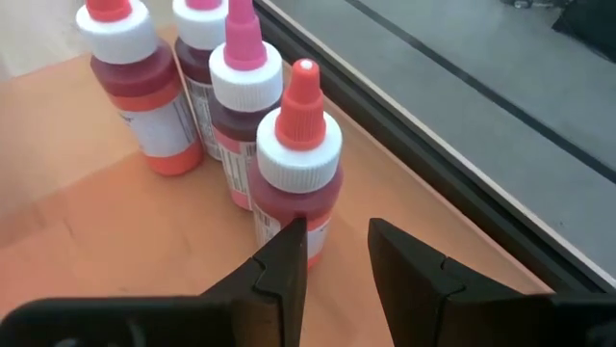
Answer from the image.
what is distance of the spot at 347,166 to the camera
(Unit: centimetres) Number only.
21.0
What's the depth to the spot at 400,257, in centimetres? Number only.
7.7
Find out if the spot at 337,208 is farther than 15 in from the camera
no
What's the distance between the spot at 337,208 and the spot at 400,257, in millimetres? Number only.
116
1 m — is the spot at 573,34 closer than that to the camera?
no
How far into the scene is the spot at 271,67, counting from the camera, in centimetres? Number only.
11.7
